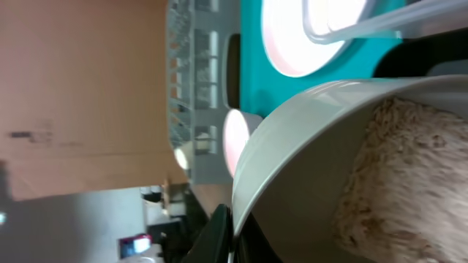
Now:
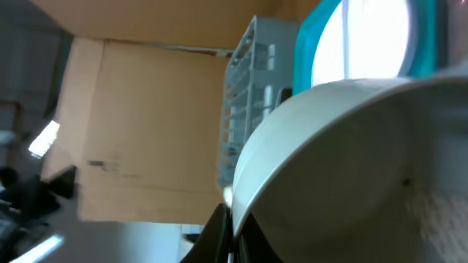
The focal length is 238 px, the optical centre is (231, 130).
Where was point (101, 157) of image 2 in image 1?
[26, 128]
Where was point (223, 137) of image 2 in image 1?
[170, 93]
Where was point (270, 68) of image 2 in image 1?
[213, 9]
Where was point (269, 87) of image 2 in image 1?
[214, 33]
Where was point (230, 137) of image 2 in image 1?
[179, 93]
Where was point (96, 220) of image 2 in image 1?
[35, 197]
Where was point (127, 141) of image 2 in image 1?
[56, 105]
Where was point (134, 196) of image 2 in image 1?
[77, 166]
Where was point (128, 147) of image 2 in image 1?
[58, 112]
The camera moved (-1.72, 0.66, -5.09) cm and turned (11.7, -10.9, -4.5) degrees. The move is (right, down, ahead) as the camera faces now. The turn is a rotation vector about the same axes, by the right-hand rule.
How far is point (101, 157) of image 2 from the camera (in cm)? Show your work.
Match in image 1: (26, 128)
Lens distortion: small
With the camera's turn undone = (26, 128) rotated by (-11.7, 10.9, 4.5) degrees = (92, 162)
Shift in x = 92 − 101 = -9 px, too small to triangulate
Depth by eye ≈ 102.4 cm
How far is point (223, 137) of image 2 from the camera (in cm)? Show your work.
Match in image 1: (170, 93)
Lens distortion: small
With the camera's turn undone = (170, 93) rotated by (-11.7, 10.9, 4.5) degrees = (218, 140)
Shift in x = 218 − 223 = -5 px, too small to triangulate
Depth by eye ≈ 100.8 cm
